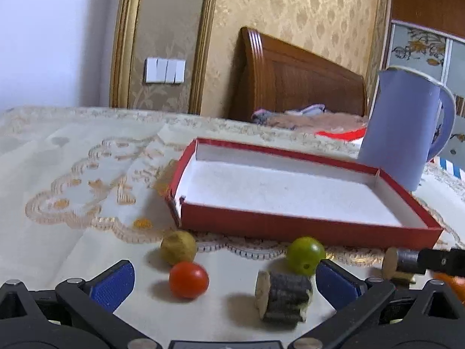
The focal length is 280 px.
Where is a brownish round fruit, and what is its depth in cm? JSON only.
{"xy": [178, 246], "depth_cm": 21.2}
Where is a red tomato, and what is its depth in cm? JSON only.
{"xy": [188, 279], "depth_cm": 18.4}
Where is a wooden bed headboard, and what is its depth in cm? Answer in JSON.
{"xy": [296, 79], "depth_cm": 152.9}
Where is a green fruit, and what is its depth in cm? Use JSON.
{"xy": [305, 255], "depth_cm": 22.1}
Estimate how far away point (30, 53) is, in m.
0.669
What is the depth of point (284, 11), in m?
1.370
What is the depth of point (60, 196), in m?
0.281
